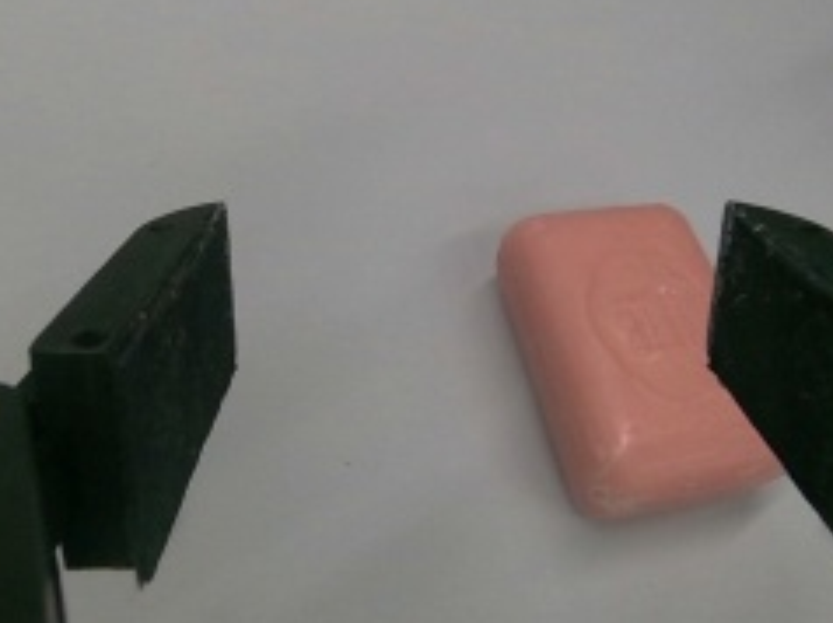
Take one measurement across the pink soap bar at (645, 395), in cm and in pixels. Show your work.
Real size ≈ 7.6 cm
Edges: (582, 211), (683, 506)
Apparent size = √((683 − 582)² + (506 − 211)²) = 312 px
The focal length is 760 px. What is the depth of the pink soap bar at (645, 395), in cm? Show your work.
Distance = focal length × real size / apparent size = 760 × 7.6 / 312 = 18.5 cm
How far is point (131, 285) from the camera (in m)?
0.080
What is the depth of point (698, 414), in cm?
17.2
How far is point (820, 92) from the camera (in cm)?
29.4
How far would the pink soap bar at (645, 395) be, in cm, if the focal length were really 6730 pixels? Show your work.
Distance = focal length × real size / apparent size = 6730 × 7.6 / 312 = 163.9 cm
